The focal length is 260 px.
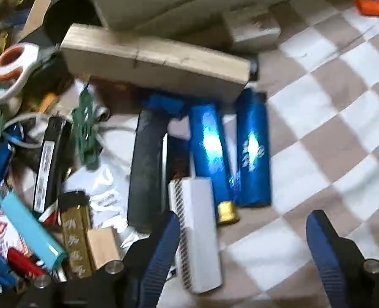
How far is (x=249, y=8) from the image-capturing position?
0.18m

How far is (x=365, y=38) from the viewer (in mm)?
177

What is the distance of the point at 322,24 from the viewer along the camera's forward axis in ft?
0.62

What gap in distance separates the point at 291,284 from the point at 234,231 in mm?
53

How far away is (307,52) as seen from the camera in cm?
18.3

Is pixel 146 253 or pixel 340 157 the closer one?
pixel 146 253

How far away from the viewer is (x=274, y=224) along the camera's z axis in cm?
15.5

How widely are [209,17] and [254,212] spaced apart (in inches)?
5.56

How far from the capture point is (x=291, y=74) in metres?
0.18

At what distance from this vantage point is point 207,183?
16.1 cm

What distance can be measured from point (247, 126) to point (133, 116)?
0.261 feet

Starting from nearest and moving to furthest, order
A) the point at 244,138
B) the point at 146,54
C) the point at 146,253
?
the point at 146,253 < the point at 146,54 < the point at 244,138

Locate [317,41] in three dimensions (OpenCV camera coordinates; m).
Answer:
(0.104, -0.096, 0.184)

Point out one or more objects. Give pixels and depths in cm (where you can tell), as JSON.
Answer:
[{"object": "white lighter", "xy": [197, 232], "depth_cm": 15.3}, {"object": "wooden block", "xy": [155, 63]}]

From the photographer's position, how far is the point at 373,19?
0.18 meters

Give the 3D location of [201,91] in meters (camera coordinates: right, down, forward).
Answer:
(0.007, -0.041, 0.167)

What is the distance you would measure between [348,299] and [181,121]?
148 millimetres

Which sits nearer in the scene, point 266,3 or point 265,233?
point 265,233
